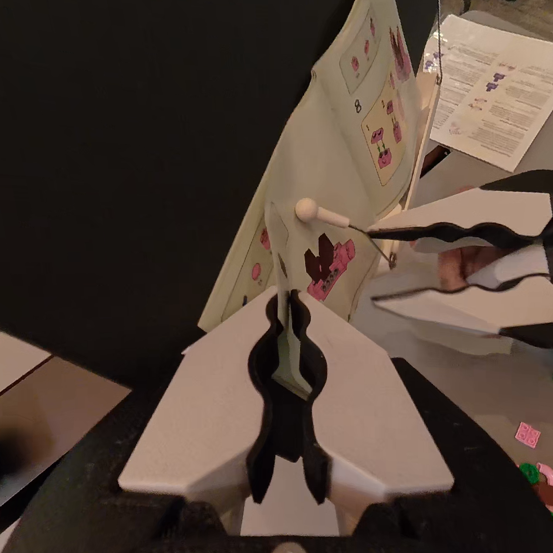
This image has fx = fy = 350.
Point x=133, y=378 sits 10.0 centimetres from the camera.
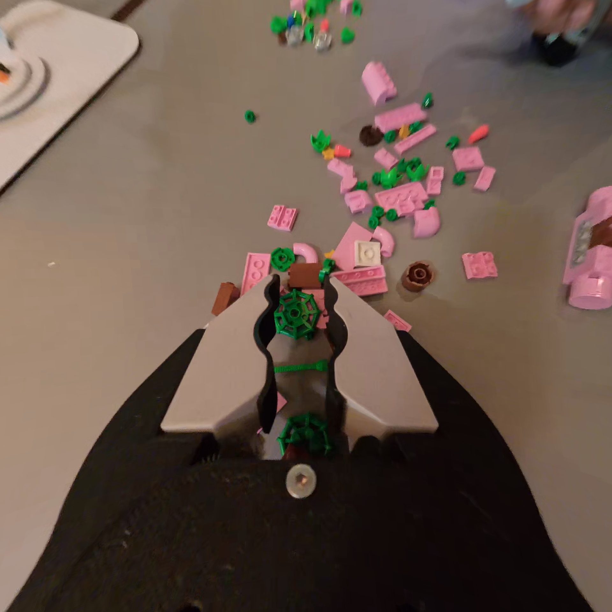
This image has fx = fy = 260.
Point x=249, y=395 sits 7.1 centimetres from the camera.
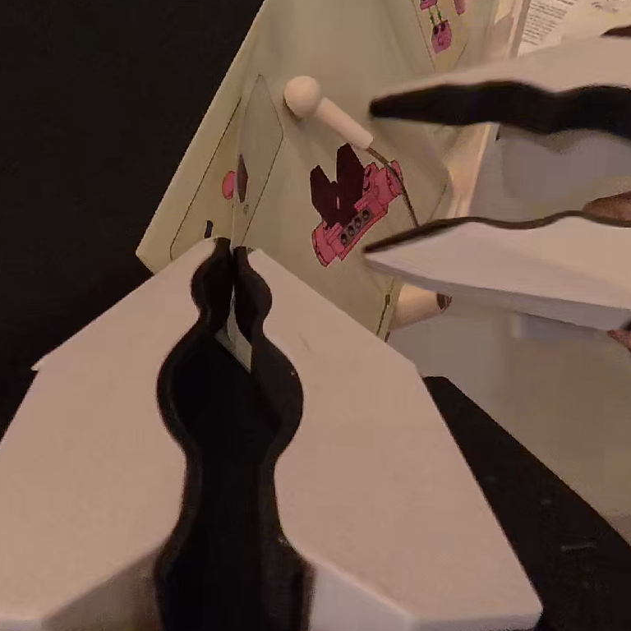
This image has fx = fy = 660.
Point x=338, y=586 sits 6.8 centimetres from the camera.
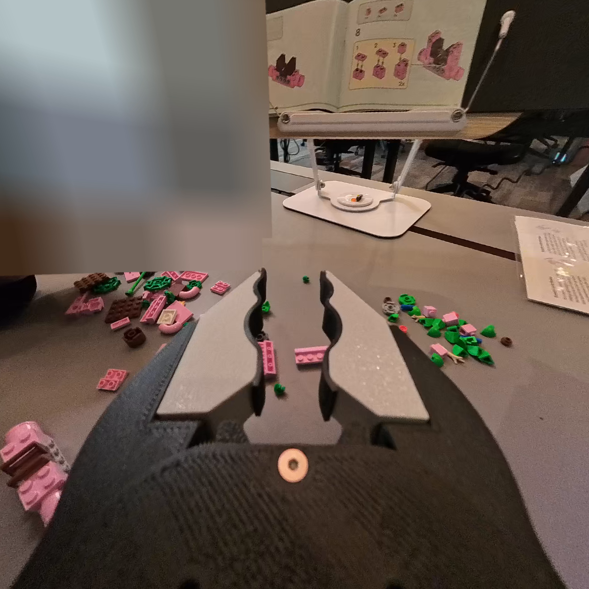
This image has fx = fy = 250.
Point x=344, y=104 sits 29.0 centimetres from the camera.
